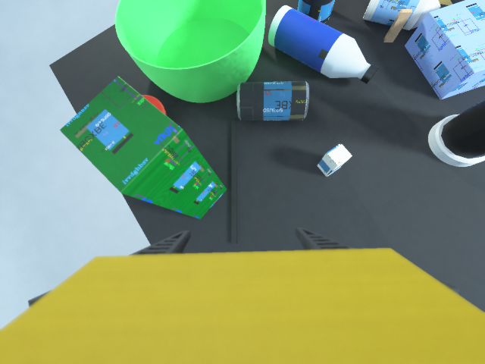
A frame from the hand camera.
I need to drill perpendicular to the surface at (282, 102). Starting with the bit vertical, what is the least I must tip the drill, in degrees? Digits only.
39
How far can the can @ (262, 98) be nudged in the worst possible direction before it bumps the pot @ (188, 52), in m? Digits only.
0.008
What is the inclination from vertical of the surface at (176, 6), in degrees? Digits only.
13
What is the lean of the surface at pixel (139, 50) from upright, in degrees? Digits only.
9
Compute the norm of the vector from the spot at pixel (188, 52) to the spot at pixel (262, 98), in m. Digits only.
0.236
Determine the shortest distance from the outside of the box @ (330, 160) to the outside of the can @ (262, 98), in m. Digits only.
0.079
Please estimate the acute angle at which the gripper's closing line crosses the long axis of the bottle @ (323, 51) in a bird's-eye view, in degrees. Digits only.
41
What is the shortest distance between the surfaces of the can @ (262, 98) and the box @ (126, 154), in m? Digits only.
0.112
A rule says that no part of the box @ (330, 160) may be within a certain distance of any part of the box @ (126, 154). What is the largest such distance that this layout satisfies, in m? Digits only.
0.169
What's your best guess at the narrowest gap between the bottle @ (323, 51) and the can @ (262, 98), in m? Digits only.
0.050
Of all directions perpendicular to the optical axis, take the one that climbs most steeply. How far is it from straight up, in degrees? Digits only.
74
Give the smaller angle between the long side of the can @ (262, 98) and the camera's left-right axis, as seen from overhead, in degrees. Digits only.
3
